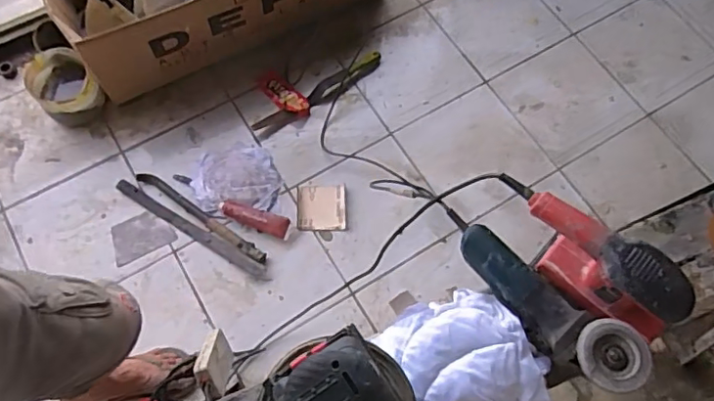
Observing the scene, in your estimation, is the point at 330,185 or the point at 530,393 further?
the point at 330,185

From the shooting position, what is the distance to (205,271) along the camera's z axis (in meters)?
1.36

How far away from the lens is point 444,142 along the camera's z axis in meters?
1.50

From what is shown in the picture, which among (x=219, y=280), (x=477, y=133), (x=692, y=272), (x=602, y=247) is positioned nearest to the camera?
(x=602, y=247)

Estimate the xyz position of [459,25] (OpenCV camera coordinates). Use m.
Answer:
(0.296, -0.506, 1.654)

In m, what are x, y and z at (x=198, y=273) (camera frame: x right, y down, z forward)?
(-0.378, 0.173, 1.357)

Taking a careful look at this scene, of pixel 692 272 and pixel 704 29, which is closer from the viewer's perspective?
pixel 692 272

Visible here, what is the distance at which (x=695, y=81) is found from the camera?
5.139 feet

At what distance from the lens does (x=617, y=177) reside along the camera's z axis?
1.47 m

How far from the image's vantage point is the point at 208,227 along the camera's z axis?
4.553 ft

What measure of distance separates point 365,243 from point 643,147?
78.0 cm

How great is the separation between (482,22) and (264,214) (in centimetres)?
84.8

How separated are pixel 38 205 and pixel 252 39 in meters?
0.69

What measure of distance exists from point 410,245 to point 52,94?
101.3 centimetres

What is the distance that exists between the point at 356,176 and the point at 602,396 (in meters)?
0.76

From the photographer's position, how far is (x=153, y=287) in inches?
53.07

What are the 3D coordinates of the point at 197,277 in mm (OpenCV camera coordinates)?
(-379, 182, 1353)

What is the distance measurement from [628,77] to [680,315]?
1.05 metres

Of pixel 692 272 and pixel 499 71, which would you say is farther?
pixel 499 71

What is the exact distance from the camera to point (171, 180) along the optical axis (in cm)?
146.2

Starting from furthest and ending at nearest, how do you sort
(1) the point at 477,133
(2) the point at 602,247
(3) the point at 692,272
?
(1) the point at 477,133, (3) the point at 692,272, (2) the point at 602,247

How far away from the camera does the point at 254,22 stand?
1.47 m

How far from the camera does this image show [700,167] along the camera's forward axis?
1.48 meters
